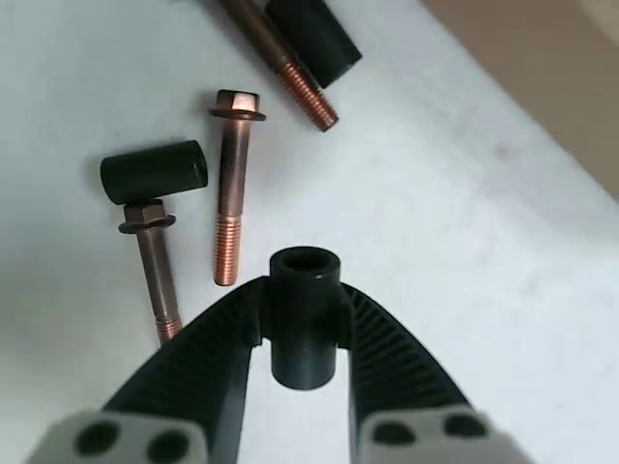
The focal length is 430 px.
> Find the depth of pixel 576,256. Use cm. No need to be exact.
About 19 cm from the camera.
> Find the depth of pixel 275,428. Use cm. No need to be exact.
About 20 cm from the camera.
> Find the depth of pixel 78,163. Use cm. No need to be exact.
About 17 cm from the camera.
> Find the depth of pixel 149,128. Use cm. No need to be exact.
About 16 cm from the camera.
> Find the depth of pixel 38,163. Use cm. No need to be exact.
About 17 cm from the camera.
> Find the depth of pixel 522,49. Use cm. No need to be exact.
About 14 cm from the camera.
